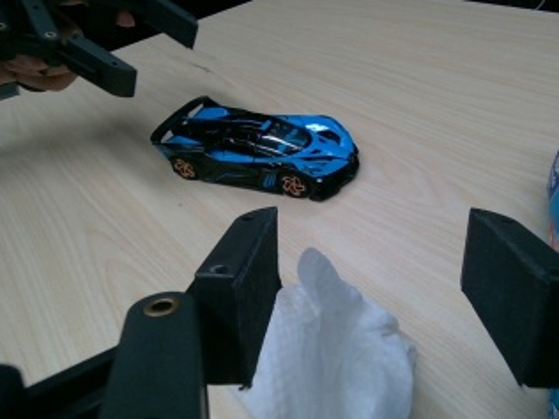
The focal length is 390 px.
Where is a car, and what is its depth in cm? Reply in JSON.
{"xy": [280, 154], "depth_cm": 26.1}
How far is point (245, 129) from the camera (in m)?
0.28
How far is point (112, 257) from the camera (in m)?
0.24
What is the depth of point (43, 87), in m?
0.30
